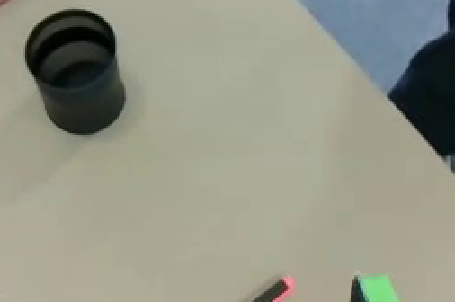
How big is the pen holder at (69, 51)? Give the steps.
Actual size ~ 12.1 cm
Edge pixels: (63, 10), (85, 134)
Size in pixels = sqrt((85 - 63)**2 + (134 - 10)**2) = 126 px
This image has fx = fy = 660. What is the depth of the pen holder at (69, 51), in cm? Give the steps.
Depth = focal length * actual size / size in pixels = 660 * 12.1 / 126 = 63.4 cm
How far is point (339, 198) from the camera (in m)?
0.60
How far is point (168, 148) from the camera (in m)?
0.63
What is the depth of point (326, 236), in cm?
59.0
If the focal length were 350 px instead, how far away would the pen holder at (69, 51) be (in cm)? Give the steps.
Depth = focal length * actual size / size in pixels = 350 * 12.1 / 126 = 33.6 cm
